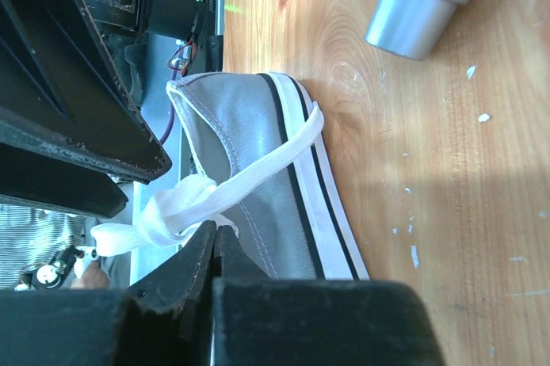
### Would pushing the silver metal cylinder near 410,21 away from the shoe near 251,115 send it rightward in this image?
Yes.

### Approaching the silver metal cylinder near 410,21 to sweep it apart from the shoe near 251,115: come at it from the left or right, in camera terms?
Left.

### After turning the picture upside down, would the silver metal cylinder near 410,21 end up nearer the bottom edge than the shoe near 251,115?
Yes.

